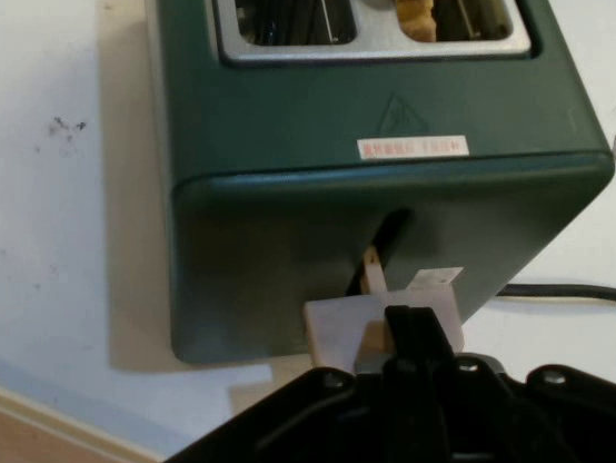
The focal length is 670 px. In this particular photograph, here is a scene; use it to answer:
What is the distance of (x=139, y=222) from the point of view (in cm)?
33.6

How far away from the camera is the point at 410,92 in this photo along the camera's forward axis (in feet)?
0.62

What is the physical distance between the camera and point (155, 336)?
1.022 feet

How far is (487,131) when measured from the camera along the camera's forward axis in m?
0.19

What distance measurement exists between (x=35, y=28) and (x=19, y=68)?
29 millimetres

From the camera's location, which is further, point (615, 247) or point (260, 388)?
point (615, 247)

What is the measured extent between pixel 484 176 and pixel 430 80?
0.104 ft

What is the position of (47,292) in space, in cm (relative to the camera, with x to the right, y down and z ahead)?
(-12.1, 2.8, 31.3)

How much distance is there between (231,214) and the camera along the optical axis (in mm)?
174

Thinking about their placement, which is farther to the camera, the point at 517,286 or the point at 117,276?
the point at 517,286

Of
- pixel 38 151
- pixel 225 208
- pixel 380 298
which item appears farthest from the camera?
pixel 38 151

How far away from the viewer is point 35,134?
0.35 metres

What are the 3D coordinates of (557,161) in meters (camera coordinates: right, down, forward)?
(0.068, -0.019, 0.187)

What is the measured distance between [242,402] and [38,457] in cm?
8.8

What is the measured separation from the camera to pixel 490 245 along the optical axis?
0.22 m

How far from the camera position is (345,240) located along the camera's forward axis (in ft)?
0.65

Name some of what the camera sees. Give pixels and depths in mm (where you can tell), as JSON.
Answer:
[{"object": "white lever", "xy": [353, 324]}, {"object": "toaster", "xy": [379, 174], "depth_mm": 176}]

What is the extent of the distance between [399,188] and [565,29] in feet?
1.05
